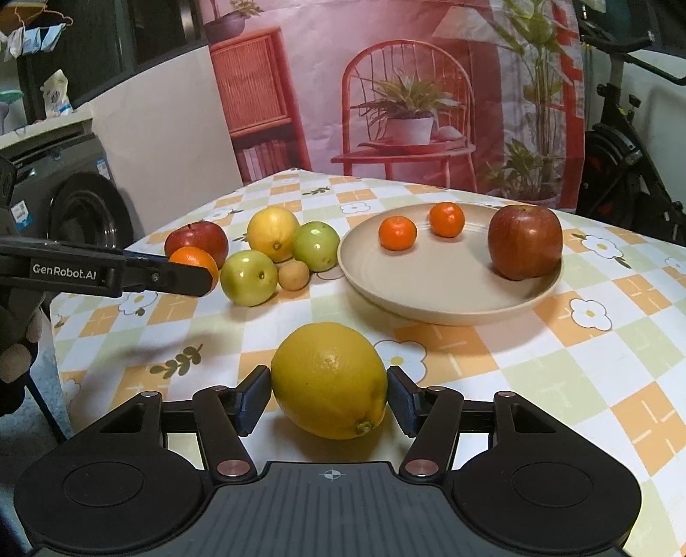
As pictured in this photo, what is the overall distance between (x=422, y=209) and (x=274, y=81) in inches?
27.12

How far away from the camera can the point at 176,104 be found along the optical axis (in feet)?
3.21

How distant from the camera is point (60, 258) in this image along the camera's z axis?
0.10m

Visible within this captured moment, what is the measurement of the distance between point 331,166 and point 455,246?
2.302ft

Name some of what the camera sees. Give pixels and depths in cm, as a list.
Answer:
- large yellow lemon (329,380): 11.9 cm

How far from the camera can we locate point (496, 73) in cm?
70.6

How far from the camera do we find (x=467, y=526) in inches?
1.55

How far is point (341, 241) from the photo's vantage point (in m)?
0.28

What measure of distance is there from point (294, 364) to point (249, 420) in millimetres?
32

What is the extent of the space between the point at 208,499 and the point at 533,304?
7.94 inches

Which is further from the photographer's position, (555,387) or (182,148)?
(182,148)

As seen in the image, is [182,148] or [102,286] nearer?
[102,286]

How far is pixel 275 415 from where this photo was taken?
17.6 cm

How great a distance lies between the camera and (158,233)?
50.4 cm

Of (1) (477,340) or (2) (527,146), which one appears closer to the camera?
(1) (477,340)

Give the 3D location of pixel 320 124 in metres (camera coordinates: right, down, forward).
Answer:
(-0.025, -0.498, 0.814)

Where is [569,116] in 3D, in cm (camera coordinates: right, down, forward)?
(85.5, -64.8, 74.9)

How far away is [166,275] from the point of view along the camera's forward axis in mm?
166
